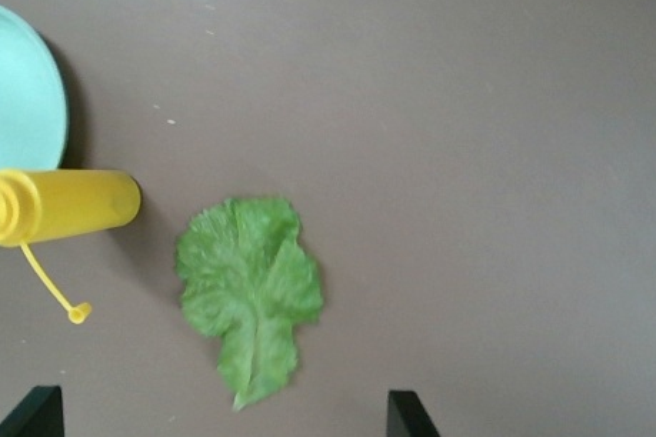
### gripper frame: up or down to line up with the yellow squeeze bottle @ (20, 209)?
Up.

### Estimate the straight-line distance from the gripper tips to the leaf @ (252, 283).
Approx. 26.5 cm.

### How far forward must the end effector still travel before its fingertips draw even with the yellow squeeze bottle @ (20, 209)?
Approx. 16.0 cm.

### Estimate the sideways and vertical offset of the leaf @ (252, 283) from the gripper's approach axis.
Right 0.2 cm / down 3.5 cm.

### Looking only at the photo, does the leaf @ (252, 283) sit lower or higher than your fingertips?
Higher.

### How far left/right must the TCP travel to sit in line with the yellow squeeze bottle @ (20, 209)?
Left 12.9 cm.

